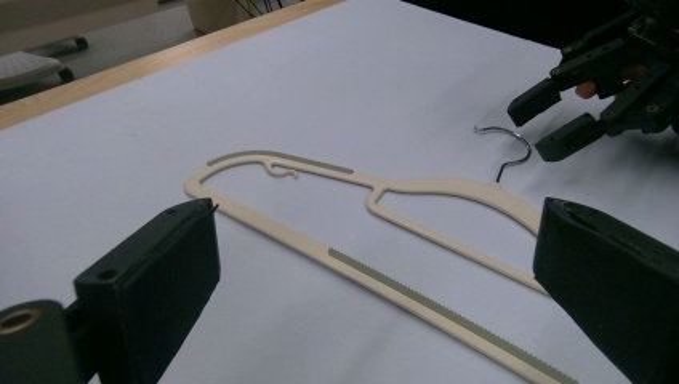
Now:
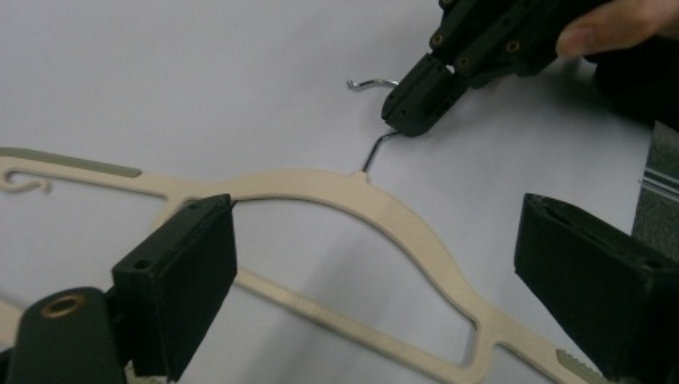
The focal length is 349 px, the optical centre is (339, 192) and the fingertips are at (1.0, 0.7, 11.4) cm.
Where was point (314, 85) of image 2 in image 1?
[452, 128]
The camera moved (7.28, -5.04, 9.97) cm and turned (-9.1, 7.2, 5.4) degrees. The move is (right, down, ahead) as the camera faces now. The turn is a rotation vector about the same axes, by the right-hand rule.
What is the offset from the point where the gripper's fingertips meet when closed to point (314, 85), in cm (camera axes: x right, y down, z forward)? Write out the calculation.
Match in image 1: (452, 128)
Lens distortion: small
Corrected for the turn = (452, 128) rotated by (9.1, -7.2, -5.4) degrees = (400, 63)
Disparity in x = 400 − 314 = 86 px
Pixels from centre = 400 − 339 = 61 px
Depth = (focal length × move right − pixels from centre × move ahead) / disparity = (349 × 7.28 − 61 × 9.97) / 86 = (2540.72 − 608.17) / 86 = 1932.55 / 86 = 22.5 cm
Right of the camera = (x − centre x) × depth / focal length = (314 − 339) × 22.5 / 349 = -1.6 cm
Down from the camera = (y − centre y) × depth / focal length = (85 − 192) × 22.5 / 349 = -6.9 cm
Offset = (right, down, depth) − fingertips = (-1.6, -6.9, 22.5) − (1.0, 0.7, 11.4) = (-2.6, -7.6, 11.1) cm
Is that point where the fingertips would close? no
